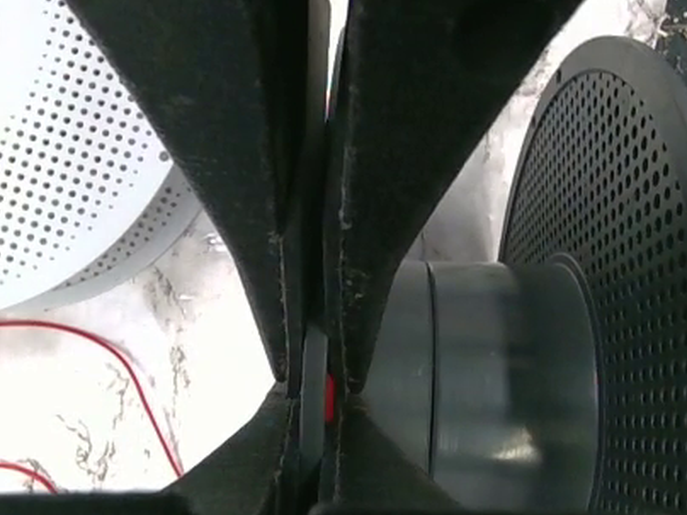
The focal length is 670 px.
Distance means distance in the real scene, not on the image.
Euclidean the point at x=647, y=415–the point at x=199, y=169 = 108 mm.
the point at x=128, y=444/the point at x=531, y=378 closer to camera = The point at x=531, y=378.
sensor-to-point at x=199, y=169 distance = 70 mm.
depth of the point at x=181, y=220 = 287 mm.
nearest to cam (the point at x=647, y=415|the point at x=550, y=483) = The point at x=647, y=415.
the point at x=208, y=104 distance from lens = 62 mm.
